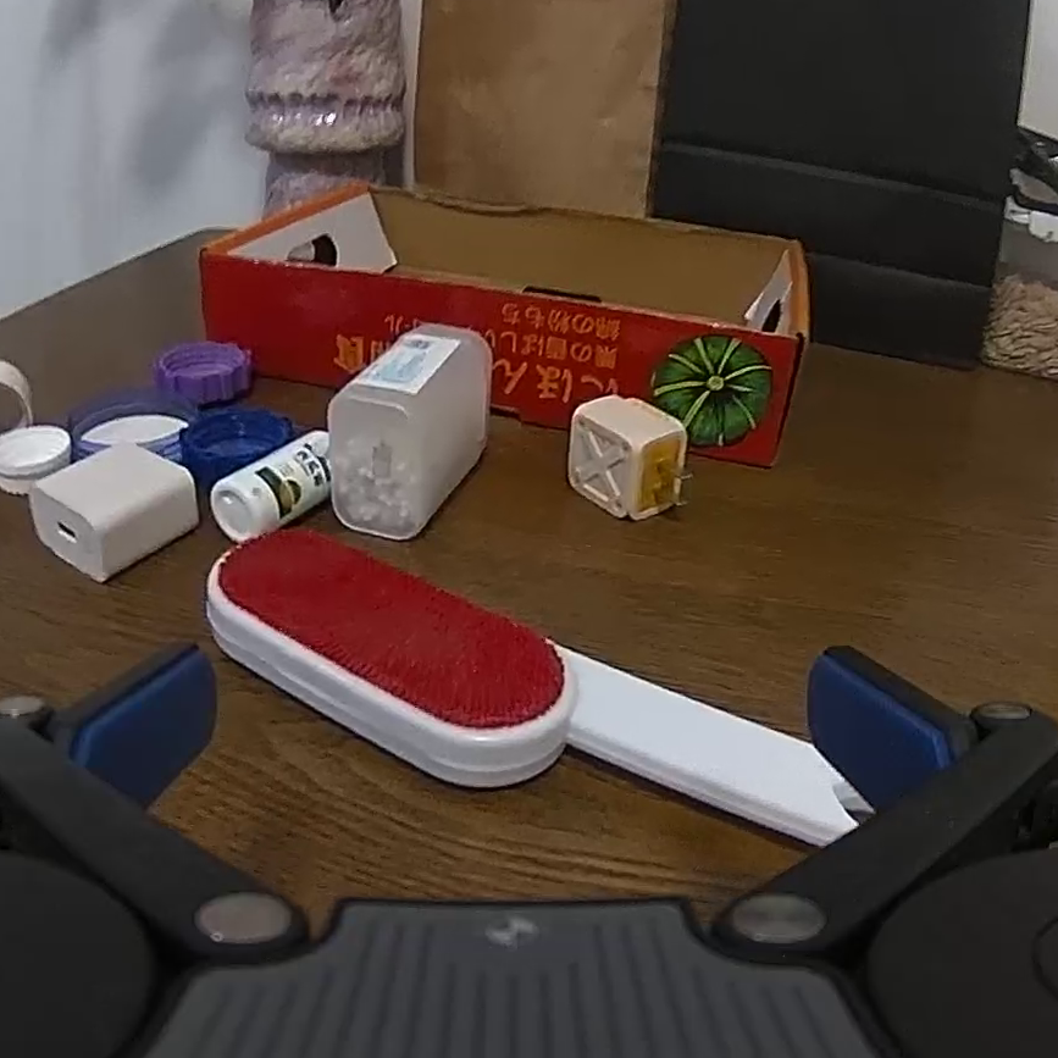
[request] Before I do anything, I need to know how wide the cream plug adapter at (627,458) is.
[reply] 2.1 in
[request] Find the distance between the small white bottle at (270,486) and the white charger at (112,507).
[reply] 2.5 in
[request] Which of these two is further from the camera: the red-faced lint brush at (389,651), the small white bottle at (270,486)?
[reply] The small white bottle
